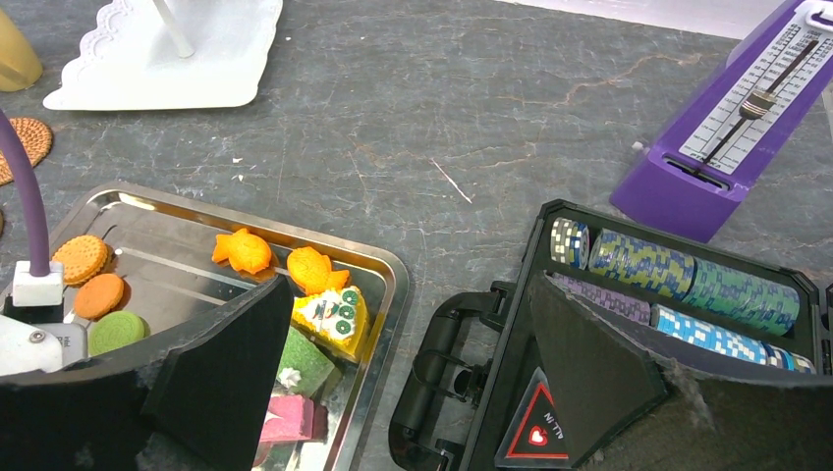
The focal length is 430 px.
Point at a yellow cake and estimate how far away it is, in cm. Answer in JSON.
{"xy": [331, 316], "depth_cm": 32.6}
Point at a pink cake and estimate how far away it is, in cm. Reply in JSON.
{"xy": [290, 411], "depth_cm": 30.0}
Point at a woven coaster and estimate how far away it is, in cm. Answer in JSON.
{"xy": [32, 130], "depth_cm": 48.1}
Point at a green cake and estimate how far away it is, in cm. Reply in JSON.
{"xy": [305, 370], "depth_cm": 30.8}
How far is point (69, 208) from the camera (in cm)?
43.4
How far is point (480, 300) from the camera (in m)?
0.33
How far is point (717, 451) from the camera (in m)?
0.06
